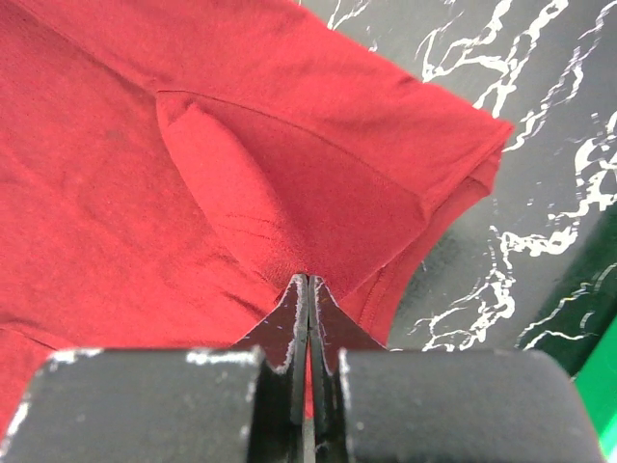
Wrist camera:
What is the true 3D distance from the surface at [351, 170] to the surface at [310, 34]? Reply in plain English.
The actual distance between the surface at [351, 170] and the surface at [310, 34] is close to 10.3 centimeters.
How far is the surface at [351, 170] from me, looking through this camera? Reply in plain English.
The camera sees the surface at [351, 170] at a depth of 26.8 centimeters.
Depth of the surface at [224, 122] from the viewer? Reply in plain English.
The camera is separated from the surface at [224, 122] by 26.6 centimeters.
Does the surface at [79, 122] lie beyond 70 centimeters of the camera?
no
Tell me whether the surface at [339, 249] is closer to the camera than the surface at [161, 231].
yes
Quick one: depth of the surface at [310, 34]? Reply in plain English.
From the viewpoint of this photo, the surface at [310, 34] is 27.0 centimeters away.
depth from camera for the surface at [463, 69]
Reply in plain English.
In this image, the depth of the surface at [463, 69] is roughly 30.6 centimeters.
